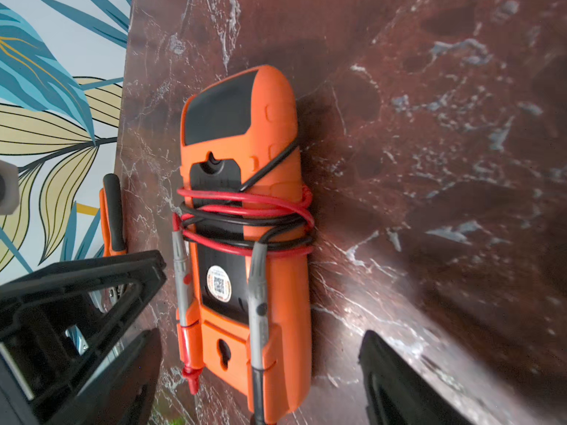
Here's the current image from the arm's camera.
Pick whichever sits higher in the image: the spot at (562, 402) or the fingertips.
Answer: The fingertips
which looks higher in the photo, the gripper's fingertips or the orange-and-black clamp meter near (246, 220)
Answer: The orange-and-black clamp meter near (246, 220)
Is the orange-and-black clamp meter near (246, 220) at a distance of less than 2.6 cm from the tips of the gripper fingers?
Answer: Nope
